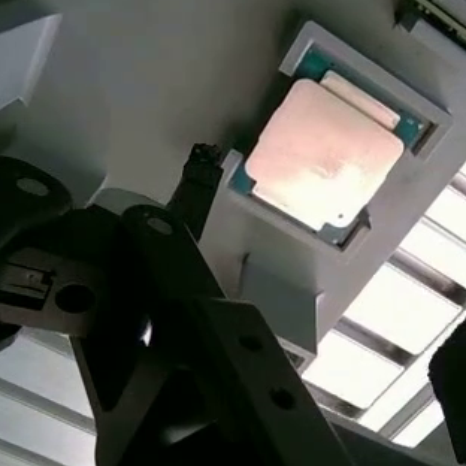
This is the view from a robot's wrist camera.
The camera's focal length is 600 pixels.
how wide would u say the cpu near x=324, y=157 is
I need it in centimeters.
The cpu near x=324, y=157 has a width of 4.4 centimeters.
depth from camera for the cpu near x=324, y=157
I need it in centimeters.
From the viewpoint of this photo, the cpu near x=324, y=157 is 19.8 centimeters away.
